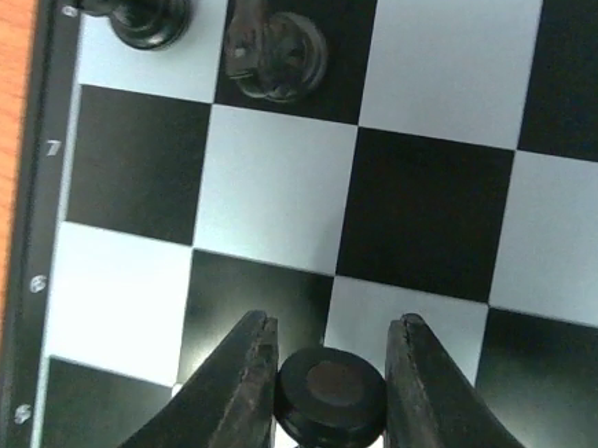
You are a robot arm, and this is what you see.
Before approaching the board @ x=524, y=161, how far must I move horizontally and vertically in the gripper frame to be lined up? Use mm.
Right by 36 millimetres and up by 23 millimetres.
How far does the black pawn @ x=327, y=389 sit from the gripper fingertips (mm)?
10 millimetres.
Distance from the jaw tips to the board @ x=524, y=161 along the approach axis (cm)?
2.4 centimetres.
